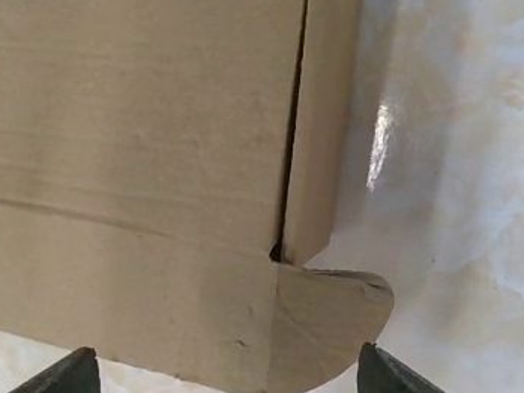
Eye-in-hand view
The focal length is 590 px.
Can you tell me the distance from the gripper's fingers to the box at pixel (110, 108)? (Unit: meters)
0.094
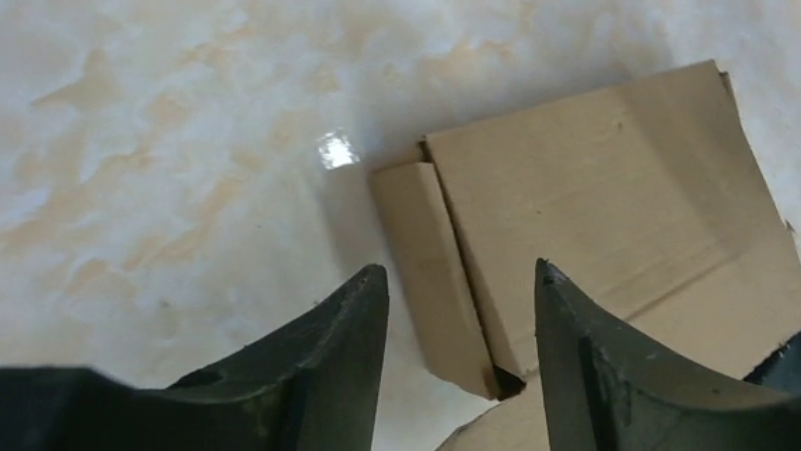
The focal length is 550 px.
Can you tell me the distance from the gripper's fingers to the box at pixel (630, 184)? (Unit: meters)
0.115
